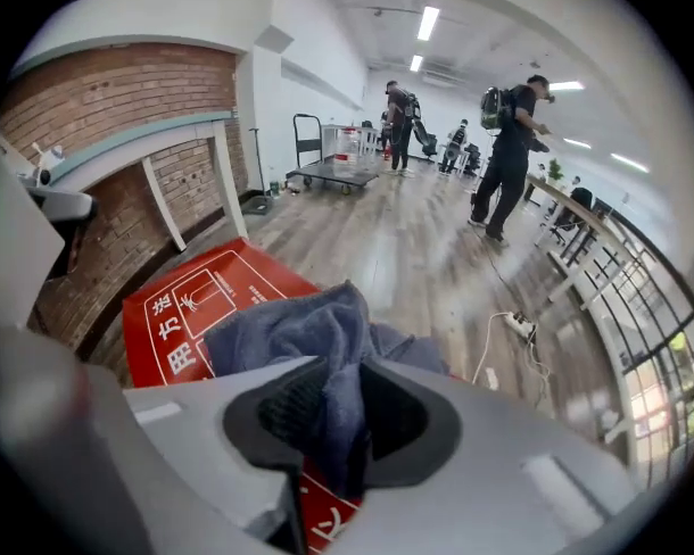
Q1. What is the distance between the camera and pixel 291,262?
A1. Approximately 38.4 inches.

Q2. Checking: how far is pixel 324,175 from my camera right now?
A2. Approximately 67.3 inches.

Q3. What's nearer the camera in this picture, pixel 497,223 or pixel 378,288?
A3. Pixel 378,288.

